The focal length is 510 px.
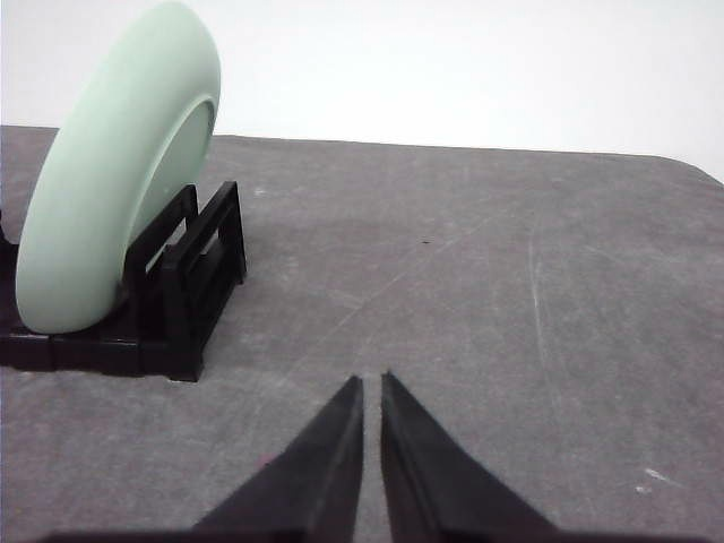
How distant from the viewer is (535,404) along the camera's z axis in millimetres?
294

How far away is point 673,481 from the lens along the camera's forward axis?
0.831ft

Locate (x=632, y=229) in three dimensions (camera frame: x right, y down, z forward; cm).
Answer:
(25.4, -4.0, 50.1)

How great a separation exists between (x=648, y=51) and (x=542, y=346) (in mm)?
493

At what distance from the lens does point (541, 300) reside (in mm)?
387

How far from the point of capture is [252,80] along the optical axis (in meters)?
0.670

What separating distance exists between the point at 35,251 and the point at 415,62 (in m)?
0.542

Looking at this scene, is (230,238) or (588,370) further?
(230,238)

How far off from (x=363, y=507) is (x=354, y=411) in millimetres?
152

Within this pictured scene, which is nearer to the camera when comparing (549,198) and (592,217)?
(592,217)

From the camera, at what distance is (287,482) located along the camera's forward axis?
78 millimetres

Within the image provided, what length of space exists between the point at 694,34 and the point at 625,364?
51.1cm

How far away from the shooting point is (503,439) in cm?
27.1

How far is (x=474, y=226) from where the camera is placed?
0.491m

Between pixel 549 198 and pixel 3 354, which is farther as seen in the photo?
pixel 549 198

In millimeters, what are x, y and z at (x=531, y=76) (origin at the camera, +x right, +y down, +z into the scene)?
(203, -247, 656)

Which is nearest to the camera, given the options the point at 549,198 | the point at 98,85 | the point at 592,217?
the point at 98,85

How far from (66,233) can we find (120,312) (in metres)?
0.086

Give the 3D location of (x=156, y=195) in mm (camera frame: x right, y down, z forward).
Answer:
(-116, -40, 276)

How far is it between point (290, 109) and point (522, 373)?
0.507 metres

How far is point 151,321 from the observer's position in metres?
0.297

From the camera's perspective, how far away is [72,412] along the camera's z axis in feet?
0.897

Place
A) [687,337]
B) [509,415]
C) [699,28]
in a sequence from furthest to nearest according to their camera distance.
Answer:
[699,28]
[687,337]
[509,415]
